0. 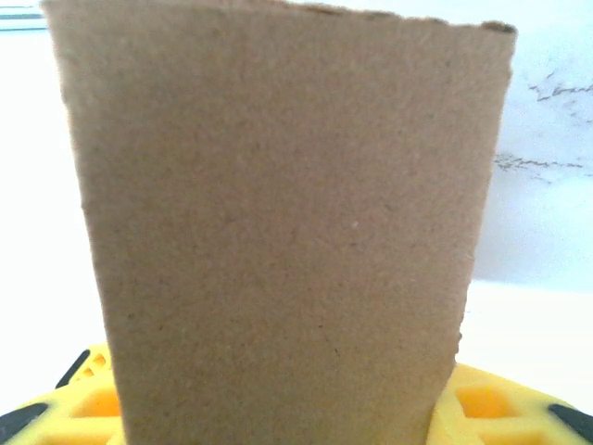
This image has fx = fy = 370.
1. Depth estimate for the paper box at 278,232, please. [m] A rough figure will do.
0.05 m.
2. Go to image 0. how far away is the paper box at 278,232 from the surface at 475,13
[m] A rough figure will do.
0.14 m.
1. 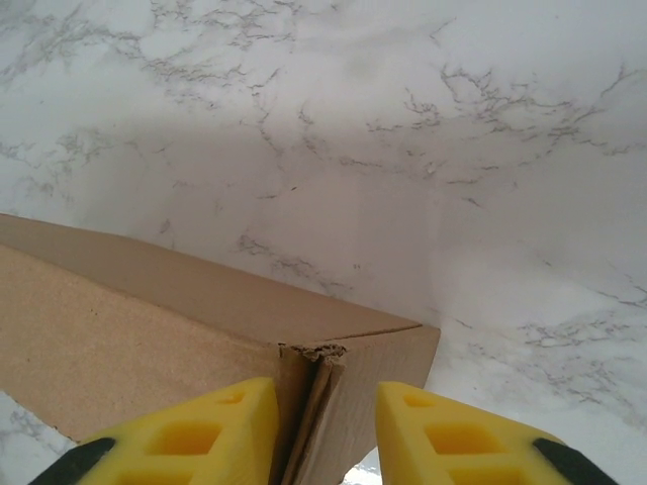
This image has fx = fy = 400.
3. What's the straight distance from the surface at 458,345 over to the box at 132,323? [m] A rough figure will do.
0.17 m.
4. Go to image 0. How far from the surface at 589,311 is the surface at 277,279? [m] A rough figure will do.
0.14 m.
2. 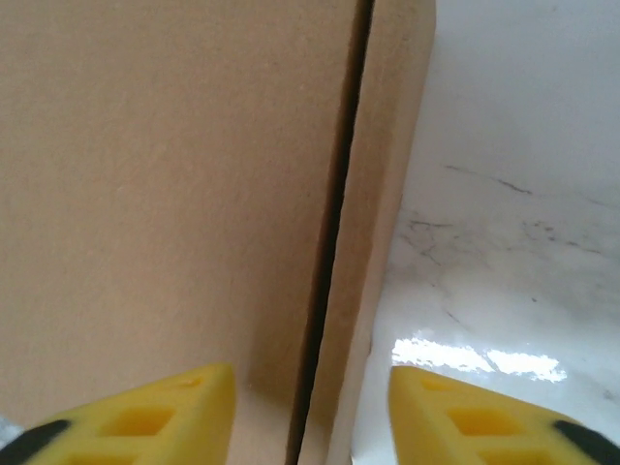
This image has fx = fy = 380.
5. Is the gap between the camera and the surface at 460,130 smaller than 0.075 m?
Nope.
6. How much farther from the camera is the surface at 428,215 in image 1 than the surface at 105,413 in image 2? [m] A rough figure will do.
0.17 m.
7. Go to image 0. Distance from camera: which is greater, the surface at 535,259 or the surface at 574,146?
The surface at 535,259.
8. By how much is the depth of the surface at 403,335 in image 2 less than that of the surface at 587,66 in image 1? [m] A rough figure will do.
0.08 m.
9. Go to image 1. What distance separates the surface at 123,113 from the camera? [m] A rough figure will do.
0.38 m.
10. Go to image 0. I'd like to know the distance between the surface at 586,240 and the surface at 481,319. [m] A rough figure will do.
0.07 m.
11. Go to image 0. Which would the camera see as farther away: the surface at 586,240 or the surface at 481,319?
The surface at 481,319.
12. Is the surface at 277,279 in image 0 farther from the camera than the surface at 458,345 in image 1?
Nope.
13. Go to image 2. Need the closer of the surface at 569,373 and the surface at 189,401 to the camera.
The surface at 189,401.
